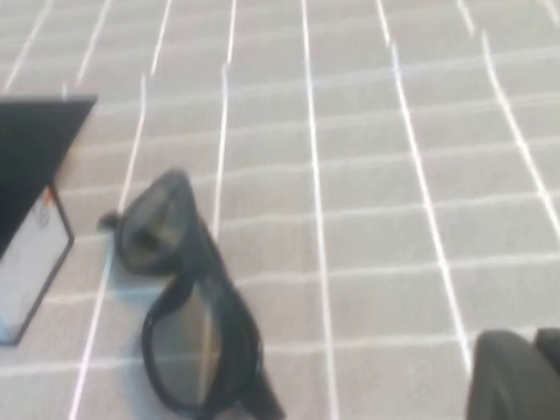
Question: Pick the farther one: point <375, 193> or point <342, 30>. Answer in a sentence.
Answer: Of point <375, 193> and point <342, 30>, the more distant from the viewpoint is point <342, 30>.

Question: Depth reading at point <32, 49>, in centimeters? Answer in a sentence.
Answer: The z-distance from the camera to point <32, 49> is 55.5 centimetres.

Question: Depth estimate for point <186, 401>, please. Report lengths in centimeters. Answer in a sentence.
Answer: The picture puts point <186, 401> at a depth of 28.6 centimetres.

